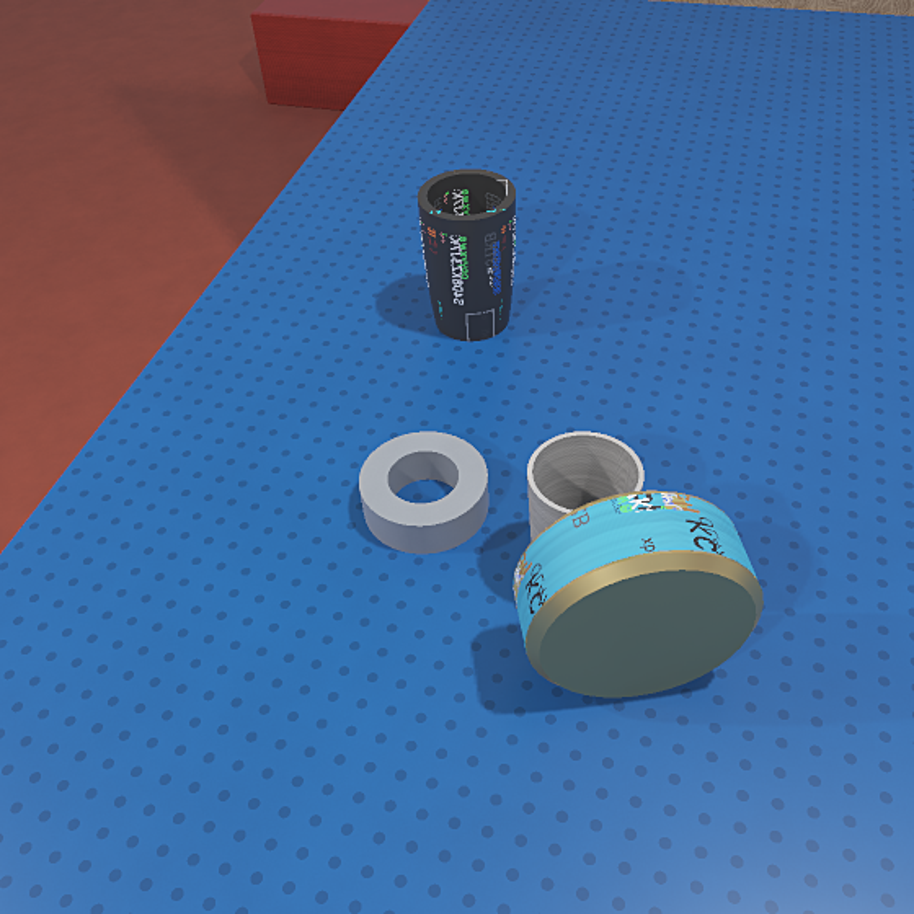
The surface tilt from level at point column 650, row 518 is 3 degrees.
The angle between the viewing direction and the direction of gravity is 44 degrees.
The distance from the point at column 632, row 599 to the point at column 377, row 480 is 14.9 cm.
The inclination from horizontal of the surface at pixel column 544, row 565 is 53 degrees.
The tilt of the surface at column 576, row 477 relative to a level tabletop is 87 degrees.
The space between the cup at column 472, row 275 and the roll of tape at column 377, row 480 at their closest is 8.8 cm.
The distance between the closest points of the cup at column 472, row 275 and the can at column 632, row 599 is 18.8 cm.
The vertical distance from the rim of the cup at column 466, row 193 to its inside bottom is 7.0 cm.
